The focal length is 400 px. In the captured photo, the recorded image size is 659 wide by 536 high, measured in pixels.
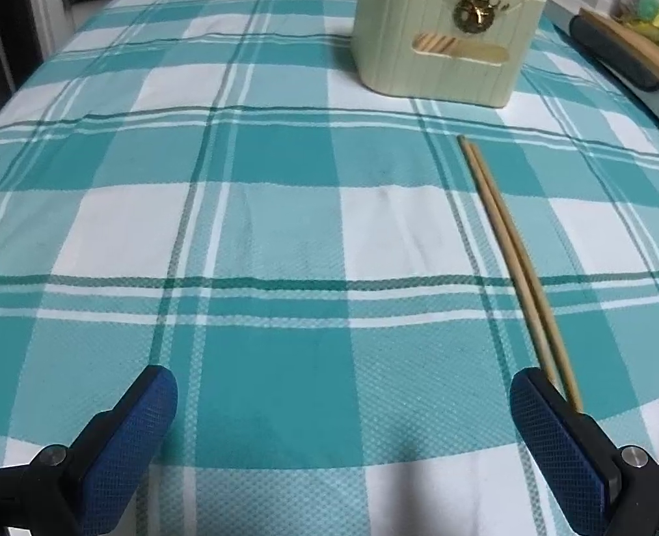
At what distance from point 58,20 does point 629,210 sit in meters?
0.976

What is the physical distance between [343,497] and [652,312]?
9.79 inches

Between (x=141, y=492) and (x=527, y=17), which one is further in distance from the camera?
(x=527, y=17)

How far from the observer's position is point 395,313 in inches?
8.14

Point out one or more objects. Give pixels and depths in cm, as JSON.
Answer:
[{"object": "teal plaid tablecloth", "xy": [280, 189], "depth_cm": 25.4}, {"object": "cream utensil holder", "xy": [442, 20], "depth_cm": 28.1}]

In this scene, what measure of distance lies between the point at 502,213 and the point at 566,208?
73mm

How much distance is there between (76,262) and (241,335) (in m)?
0.114

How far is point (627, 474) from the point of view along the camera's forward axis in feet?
0.186

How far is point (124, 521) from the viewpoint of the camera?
129 mm

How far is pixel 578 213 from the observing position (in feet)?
0.901

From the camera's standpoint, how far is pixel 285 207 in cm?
24.6

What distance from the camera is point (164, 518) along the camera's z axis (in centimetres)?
13.4

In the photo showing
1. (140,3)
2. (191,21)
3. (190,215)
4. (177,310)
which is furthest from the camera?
(140,3)

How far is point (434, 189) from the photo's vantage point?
26.8 centimetres

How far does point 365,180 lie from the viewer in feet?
0.875

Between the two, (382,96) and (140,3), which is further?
(140,3)

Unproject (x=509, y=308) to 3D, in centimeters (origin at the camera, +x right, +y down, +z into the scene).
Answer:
(10.3, 2.4, 21.5)

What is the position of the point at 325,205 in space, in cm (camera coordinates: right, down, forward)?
(-0.3, -3.9, 25.0)
